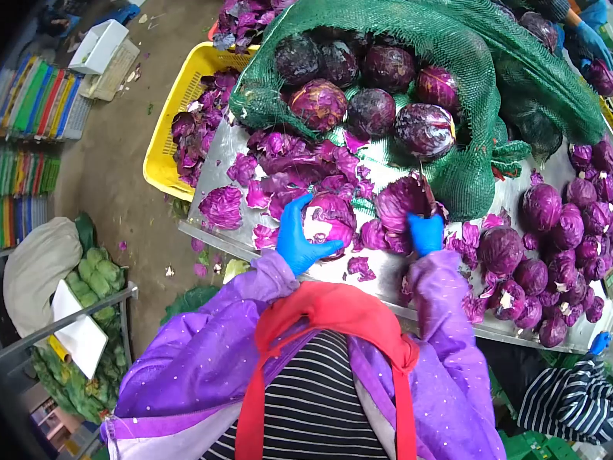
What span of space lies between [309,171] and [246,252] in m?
0.211

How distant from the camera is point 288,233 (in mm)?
405

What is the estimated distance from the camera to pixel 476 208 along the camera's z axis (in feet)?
1.199

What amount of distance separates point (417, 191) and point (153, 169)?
2.980ft

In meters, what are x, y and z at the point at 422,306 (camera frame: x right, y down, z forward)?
(0.200, 0.133, 0.364)

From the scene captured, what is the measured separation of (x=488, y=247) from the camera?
1.367ft

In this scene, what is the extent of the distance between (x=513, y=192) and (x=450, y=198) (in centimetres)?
27.7

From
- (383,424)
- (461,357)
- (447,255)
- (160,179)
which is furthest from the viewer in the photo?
(160,179)

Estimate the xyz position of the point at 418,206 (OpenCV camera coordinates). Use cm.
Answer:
(21.8, -4.8, 43.1)

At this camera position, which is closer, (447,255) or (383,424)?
(383,424)

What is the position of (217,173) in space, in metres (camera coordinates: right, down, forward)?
(-0.206, -0.130, 0.515)

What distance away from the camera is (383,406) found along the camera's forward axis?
160mm

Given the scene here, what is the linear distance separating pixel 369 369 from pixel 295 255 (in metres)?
0.234

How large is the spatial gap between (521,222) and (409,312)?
40.6 centimetres

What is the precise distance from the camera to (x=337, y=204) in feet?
1.366

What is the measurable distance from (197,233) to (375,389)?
1.532ft

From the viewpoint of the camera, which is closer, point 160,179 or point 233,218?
point 233,218

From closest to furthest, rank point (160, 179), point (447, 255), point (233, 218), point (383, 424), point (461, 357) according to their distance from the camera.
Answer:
point (383, 424), point (461, 357), point (447, 255), point (233, 218), point (160, 179)

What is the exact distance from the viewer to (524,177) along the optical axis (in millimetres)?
447

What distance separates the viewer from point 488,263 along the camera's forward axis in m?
0.420

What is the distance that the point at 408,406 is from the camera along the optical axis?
0.162 meters

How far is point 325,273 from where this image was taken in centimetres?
56.7
